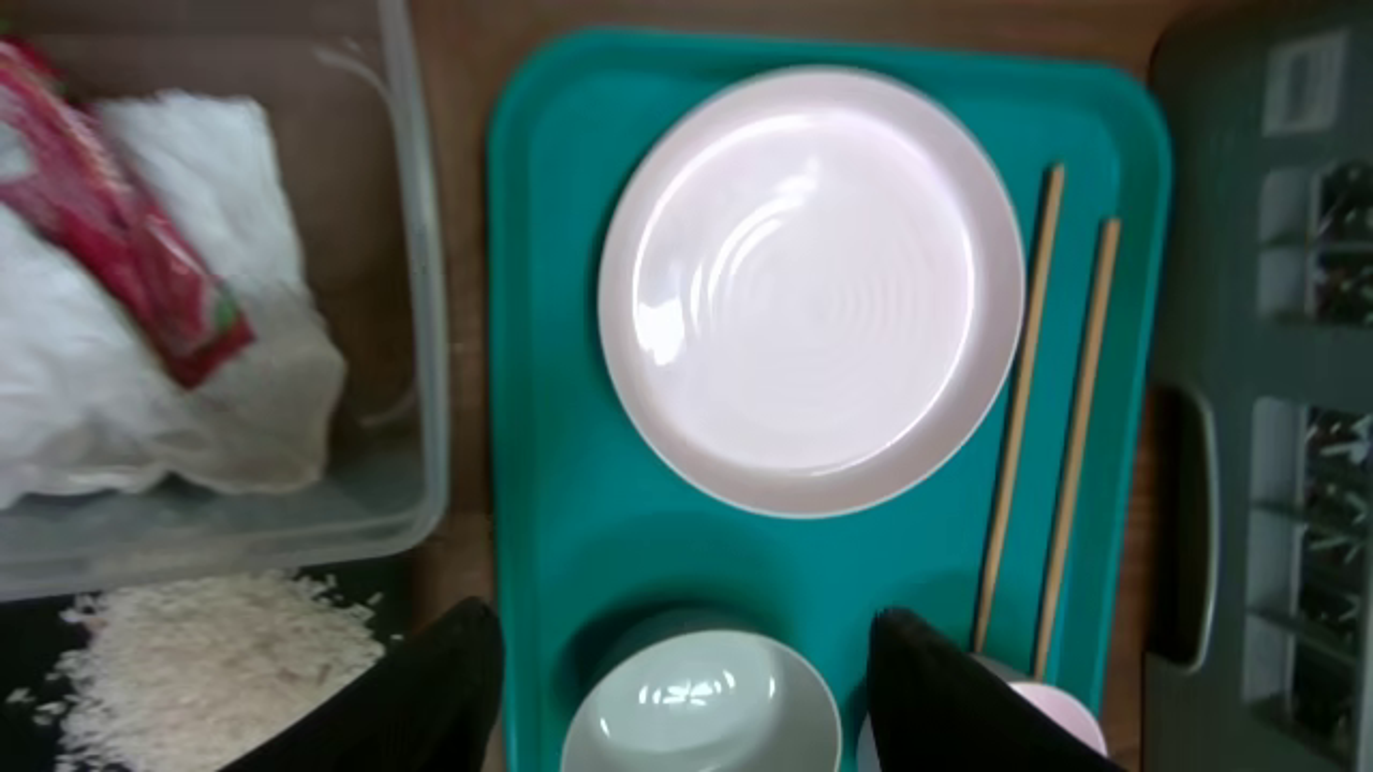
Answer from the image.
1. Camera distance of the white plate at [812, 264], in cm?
30.8 centimeters
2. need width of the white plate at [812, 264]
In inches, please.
7.5 inches
